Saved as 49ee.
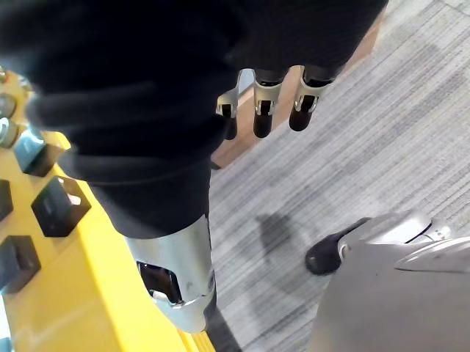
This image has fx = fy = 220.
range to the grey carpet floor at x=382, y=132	54.2 cm
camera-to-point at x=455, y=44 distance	51.7 cm
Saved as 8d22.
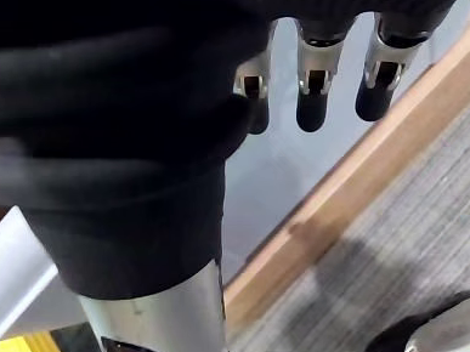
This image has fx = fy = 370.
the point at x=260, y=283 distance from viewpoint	46.8 cm
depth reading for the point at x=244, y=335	60.6 cm
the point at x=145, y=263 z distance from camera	6.3 cm
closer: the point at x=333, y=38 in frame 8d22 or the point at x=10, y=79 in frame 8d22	the point at x=10, y=79 in frame 8d22
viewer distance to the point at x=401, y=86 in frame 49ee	54.5 cm
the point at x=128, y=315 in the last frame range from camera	6.6 cm
